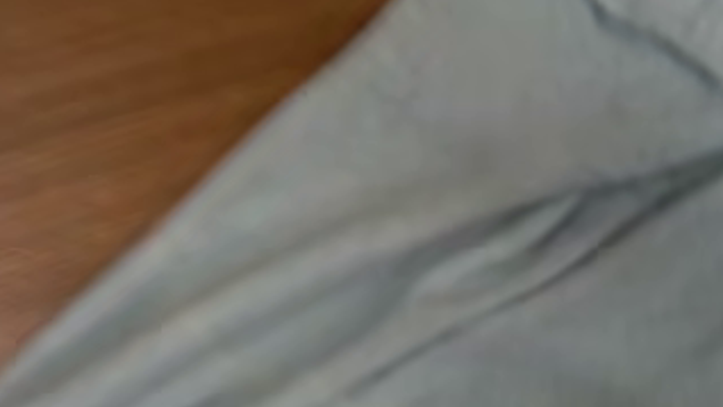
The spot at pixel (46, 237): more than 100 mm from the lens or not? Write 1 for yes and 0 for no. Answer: 1
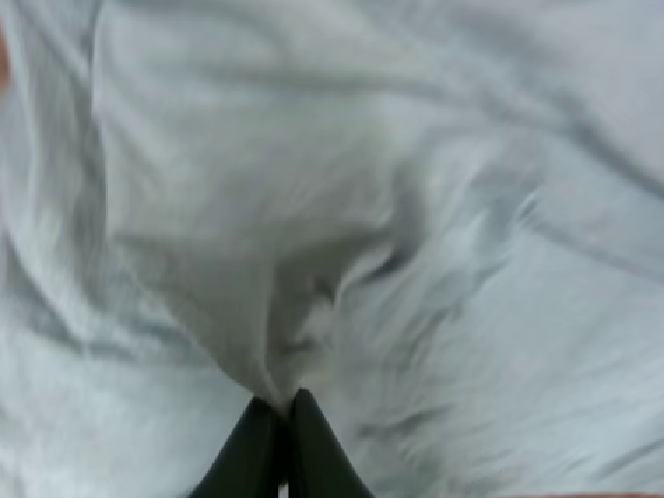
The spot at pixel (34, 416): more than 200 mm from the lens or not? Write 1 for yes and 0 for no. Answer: 0
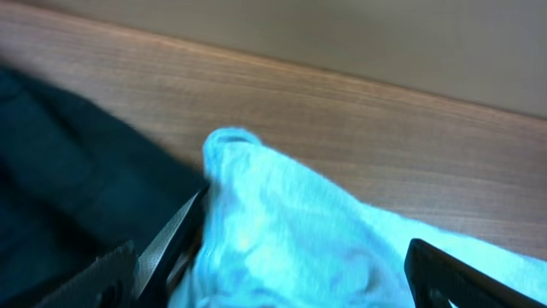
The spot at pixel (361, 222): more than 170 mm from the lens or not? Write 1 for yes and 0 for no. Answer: 1
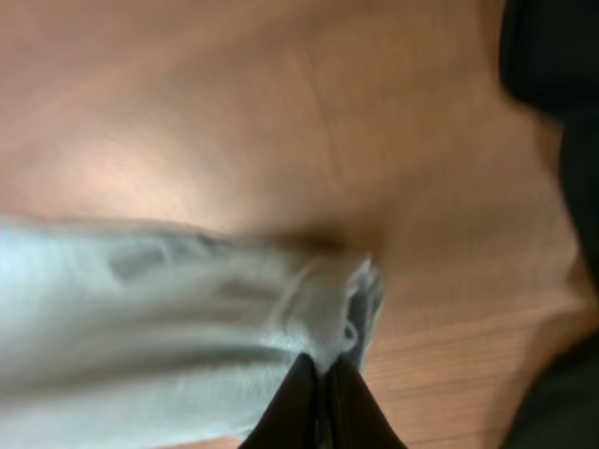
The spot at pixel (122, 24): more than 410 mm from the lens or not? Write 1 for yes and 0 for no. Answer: 0
